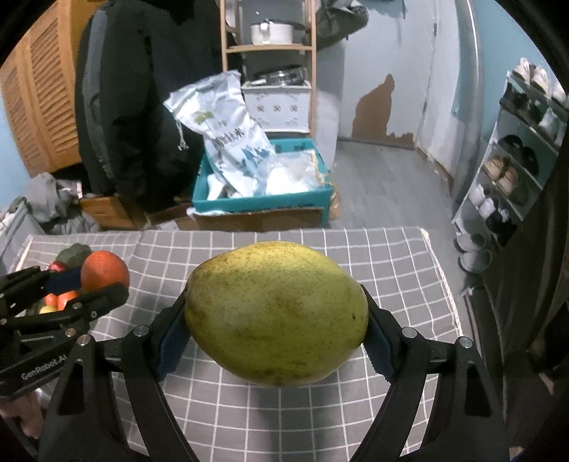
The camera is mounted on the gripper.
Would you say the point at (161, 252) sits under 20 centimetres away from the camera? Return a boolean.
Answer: false
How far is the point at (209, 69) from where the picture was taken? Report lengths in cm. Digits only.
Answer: 54.5
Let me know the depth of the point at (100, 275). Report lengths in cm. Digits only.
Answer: 12.1
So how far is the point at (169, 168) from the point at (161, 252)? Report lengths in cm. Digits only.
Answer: 38.3
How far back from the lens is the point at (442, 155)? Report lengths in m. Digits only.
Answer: 1.224
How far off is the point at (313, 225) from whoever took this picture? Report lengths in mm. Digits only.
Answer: 606
